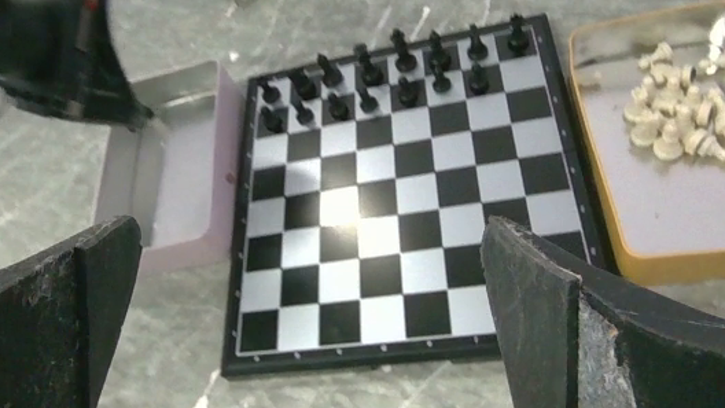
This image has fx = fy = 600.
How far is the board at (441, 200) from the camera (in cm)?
46.5
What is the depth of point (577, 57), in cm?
48.7
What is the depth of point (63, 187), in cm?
61.5
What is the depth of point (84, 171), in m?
0.619
